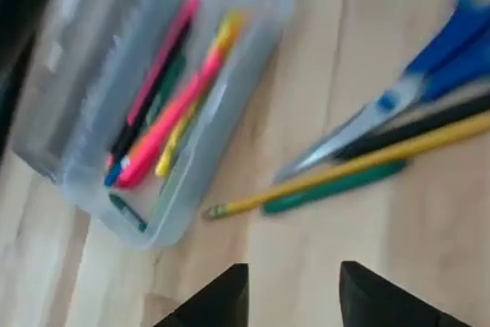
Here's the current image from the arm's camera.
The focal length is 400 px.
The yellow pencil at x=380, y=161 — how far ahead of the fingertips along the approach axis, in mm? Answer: Approx. 111 mm.
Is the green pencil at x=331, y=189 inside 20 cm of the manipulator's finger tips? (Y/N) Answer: Y
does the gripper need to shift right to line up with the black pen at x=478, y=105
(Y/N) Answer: Y
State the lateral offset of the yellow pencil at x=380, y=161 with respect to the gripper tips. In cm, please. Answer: It's 5.3 cm right.
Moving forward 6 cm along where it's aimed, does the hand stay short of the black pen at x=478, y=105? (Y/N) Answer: Y
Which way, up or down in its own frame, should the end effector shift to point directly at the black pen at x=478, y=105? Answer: You'd move up.
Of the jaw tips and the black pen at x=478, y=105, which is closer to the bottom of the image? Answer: The jaw tips are nearer the bottom of the image than the black pen at x=478, y=105.
